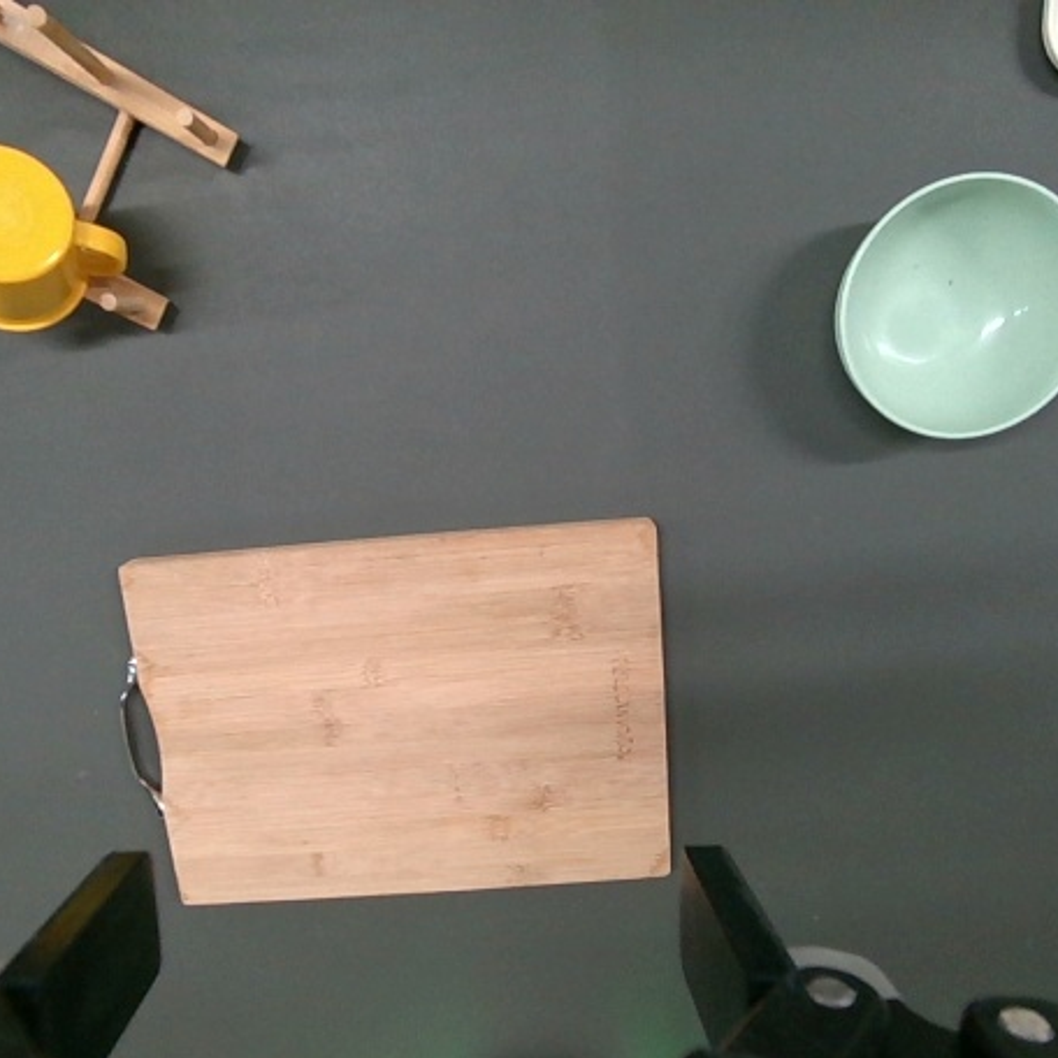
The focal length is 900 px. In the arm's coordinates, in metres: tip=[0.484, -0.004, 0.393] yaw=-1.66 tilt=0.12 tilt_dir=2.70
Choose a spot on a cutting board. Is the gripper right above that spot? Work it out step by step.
Cutting board: pixel (428, 713)
Spot straight below the gripper: (487, 542)
Gap right in the image ~ -0.039 m
Gap up in the image ~ -0.110 m
Image right, in the arm's axes = (cos(yaw), sin(yaw)) = (cos(-1.66), sin(-1.66)) = (-0.089, -0.996)
Image up, in the arm's axes = (-sin(yaw), cos(yaw)) = (0.996, -0.089)
Move = gap right * image right + gap up * image up = -0.039 * (-0.089, -0.996) + (-0.110) * (0.996, -0.089) = (-0.106, 0.049) m
New position = tip + move = (0.484, -0.004) + (-0.106, 0.049) = (0.378, 0.045) m
Length of the move = sqrt((-0.106)**2 + 0.049**2) = 0.117 m
Lined up (within 0.02 m)? 0.117 >= 0.02, so no
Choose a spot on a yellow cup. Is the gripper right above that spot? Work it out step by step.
Yellow cup: pixel (15, 261)
Spot straight below the gripper: (487, 542)
Gap right in the image ~ -0.219 m
Gap up in the image ~ 0.155 m
Image right, in the arm's axes = (cos(yaw), sin(yaw)) = (cos(-1.66), sin(-1.66)) = (-0.089, -0.996)
Image up, in the arm's axes = (-sin(yaw), cos(yaw)) = (0.996, -0.089)
Move = gap right * image right + gap up * image up = -0.219 * (-0.089, -0.996) + 0.155 * (0.996, -0.089) = (0.174, 0.204) m
New position = tip + move = (0.484, -0.004) + (0.174, 0.204) = (0.658, 0.200) m
Length of the move = sqrt(0.174**2 + 0.204**2) = 0.268 m
Lined up (within 0.02 m)? 0.268 >= 0.02, so no
